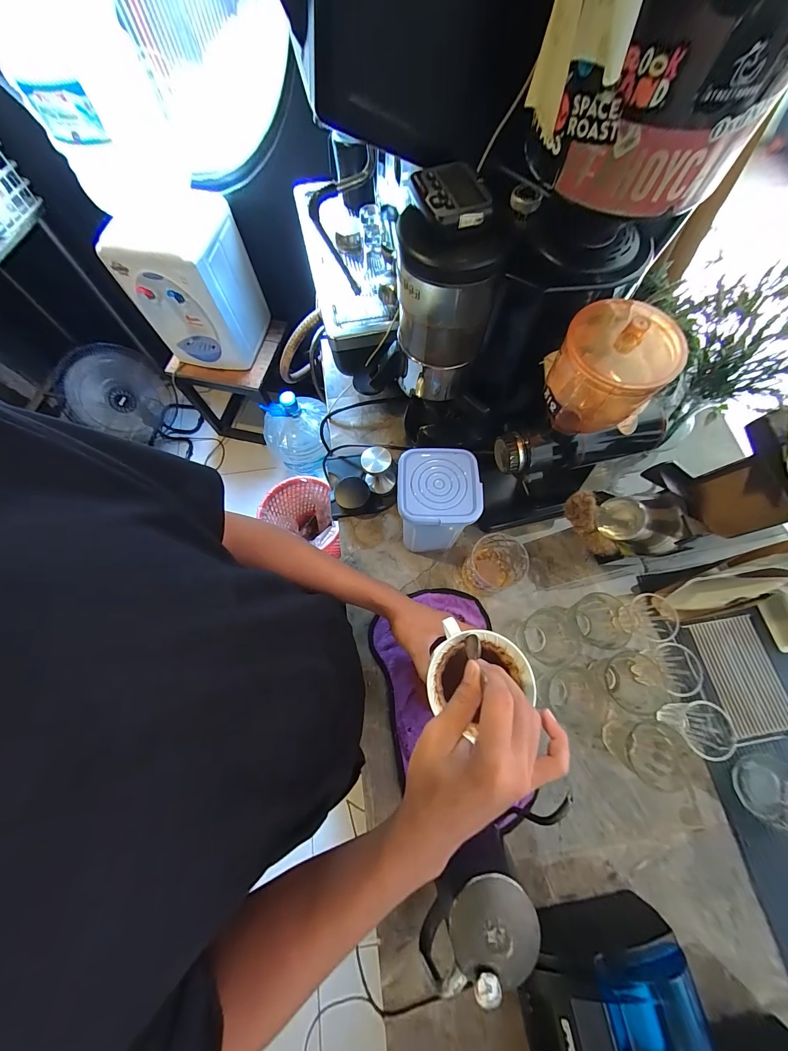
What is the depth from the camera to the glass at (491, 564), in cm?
55.0
